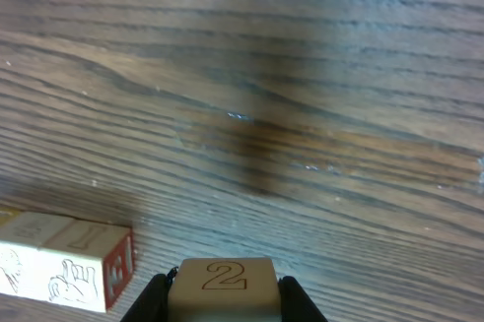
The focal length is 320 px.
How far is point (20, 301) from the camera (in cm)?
19.4
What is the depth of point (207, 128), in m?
0.14
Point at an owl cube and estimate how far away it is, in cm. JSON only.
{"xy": [224, 294], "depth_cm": 7.8}
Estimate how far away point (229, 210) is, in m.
0.15
